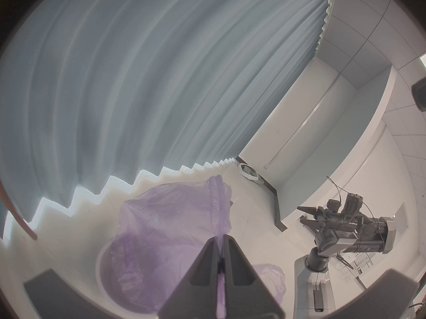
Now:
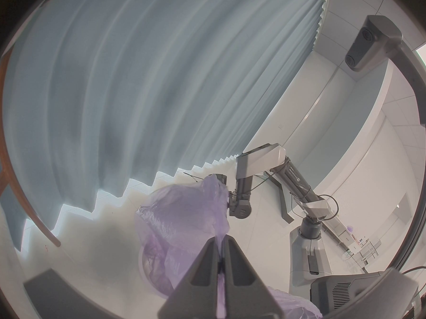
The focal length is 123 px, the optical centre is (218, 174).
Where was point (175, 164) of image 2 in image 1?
[159, 163]
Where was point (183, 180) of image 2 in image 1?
[171, 179]
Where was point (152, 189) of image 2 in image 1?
[134, 188]
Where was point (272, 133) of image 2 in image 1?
[269, 137]
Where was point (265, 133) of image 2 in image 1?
[262, 137]
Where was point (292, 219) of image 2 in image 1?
[285, 227]
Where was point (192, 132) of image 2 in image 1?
[178, 130]
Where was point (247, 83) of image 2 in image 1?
[242, 81]
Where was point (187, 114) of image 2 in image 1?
[173, 111]
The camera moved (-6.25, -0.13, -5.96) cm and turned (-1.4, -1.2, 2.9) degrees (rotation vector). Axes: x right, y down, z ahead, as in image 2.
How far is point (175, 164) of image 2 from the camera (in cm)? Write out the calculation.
Same point in image 1: (159, 163)
Lens distortion: small
Corrected for the turn = (159, 163) rotated by (1.4, 1.2, -2.9) degrees = (161, 163)
Parallax in x = 161 - 175 = -14 px
Pixels from centre = 161 - 218 = -57 px
Depth = (focal length * move right - pixels from centre * move ahead) / parallax = (123 * (-6.25) - (-57) * (-5.96)) / (-14) = (-768.75 - 339.72) / (-14) = -1108.47 / (-14) = 79.2 cm
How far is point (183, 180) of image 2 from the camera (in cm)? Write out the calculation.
Same point in image 1: (171, 179)
Lens distortion: small
Corrected for the turn = (171, 179) rotated by (1.4, 1.2, -2.9) degrees = (174, 178)
Parallax in x = 174 - 183 = -9 px, too small to triangulate
Estimated depth ≈ 93.2 cm
